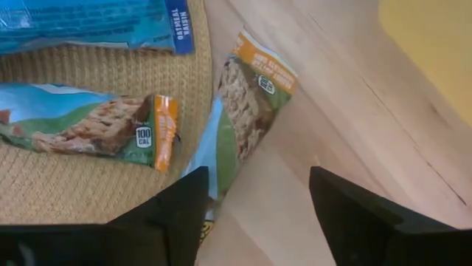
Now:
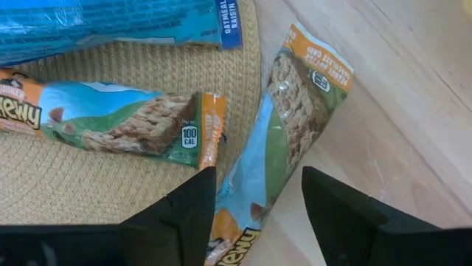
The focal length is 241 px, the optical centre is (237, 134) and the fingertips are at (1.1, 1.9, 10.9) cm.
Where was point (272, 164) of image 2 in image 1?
[222, 160]
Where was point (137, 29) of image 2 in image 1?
[88, 34]
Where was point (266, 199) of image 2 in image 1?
[218, 192]
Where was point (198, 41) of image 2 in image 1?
[152, 46]
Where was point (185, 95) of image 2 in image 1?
[138, 98]
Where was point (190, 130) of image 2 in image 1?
[144, 130]
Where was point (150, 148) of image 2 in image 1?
[105, 148]
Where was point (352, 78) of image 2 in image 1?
[295, 82]
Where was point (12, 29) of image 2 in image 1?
out of view
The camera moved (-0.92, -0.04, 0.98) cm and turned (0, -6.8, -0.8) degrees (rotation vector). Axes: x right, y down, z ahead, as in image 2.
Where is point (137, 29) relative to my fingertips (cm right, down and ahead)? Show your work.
Match in image 1: (88, 34)
Lens distortion: small, but the point shifts too little to triangulate reliably
Depth by eye ≈ 10.3 cm
Right of the camera = (x - centre x) · depth / focal length = (137 - 237) · 10.3 / 241 = -4.3 cm
Down from the camera = (y - centre y) · depth / focal length = (29 - 134) · 10.3 / 241 = -4.5 cm
Offset = (right, down, depth) - fingertips = (-4.3, -4.5, 10.3) - (1.1, 1.9, 10.9) = (-5.4, -6.4, -0.6) cm
Would closing now pinch that exact spot? no
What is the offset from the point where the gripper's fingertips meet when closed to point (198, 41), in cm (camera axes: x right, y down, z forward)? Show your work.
Match in image 1: (152, 46)
Lens distortion: small
Without the rotation = (152, 46) rotated by (0, 6.8, 0.8) degrees = (184, 48)
Disparity in x = 184 - 198 = -14 px
Pixels from centre = 184 - 237 = -53 px
Depth = (focal length · move right - pixels from centre · move ahead) / disparity = (241 · (-0.92) - (-53) · 0.98) / (-14) = (-221.72 - (-51.94)) / (-14) = -169.78 / (-14) = 12.1 cm
Right of the camera = (x - centre x) · depth / focal length = (198 - 237) · 12.1 / 241 = -2.0 cm
Down from the camera = (y - centre y) · depth / focal length = (41 - 134) · 12.1 / 241 = -4.7 cm
Offset = (right, down, depth) - fingertips = (-2.0, -4.7, 12.1) - (1.1, 1.9, 10.9) = (-3.1, -6.6, 1.2) cm
Would closing now pinch that exact spot? no
